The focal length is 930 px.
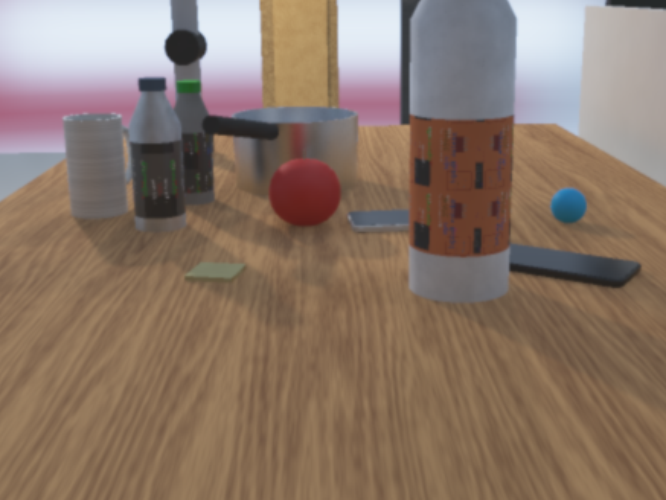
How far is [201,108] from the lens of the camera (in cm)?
114.0

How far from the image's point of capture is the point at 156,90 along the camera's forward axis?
1.003 m

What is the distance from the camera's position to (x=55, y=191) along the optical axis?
124.8 cm

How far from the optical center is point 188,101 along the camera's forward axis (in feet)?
3.716

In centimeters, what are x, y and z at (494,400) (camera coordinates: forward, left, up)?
(60.1, -10.4, -9.7)

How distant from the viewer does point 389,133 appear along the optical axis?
1708mm

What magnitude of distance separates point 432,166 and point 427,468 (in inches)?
12.34

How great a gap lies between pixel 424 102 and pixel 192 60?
0.773 m

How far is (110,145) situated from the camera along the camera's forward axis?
108.3 centimetres

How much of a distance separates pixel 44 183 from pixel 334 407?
2.730 ft

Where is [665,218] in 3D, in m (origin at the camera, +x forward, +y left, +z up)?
(1.058, -0.381, 0.036)

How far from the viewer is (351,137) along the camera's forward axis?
122.2 cm

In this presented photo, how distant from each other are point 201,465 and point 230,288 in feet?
1.048

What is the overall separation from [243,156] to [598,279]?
0.551 metres

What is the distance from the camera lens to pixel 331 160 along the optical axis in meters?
1.201

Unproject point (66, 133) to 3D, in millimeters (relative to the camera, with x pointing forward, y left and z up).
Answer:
(1081, 308, 135)

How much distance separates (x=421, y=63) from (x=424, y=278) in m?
0.181

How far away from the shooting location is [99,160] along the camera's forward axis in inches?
42.52

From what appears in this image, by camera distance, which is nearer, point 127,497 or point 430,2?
point 127,497
